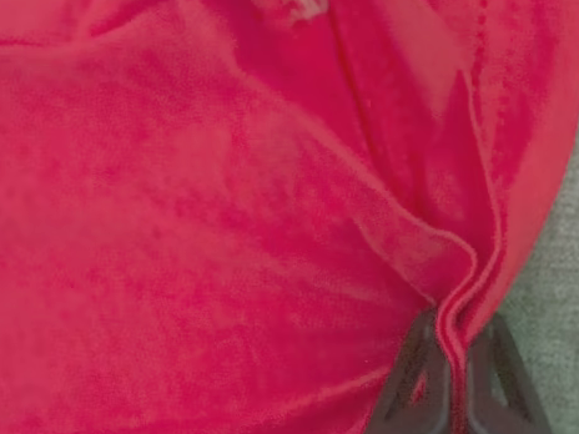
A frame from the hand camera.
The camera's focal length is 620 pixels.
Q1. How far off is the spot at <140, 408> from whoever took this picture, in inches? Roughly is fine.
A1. Approx. 4 in.

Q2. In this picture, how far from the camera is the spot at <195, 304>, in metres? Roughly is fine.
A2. Approx. 0.10 m.

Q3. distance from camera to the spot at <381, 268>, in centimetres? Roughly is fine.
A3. Approx. 9 cm.

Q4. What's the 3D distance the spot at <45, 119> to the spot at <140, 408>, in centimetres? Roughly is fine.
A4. Approx. 5 cm.

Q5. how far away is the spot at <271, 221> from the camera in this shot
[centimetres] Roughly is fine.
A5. Approx. 10 cm.

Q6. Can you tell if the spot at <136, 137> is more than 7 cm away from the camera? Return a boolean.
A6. True

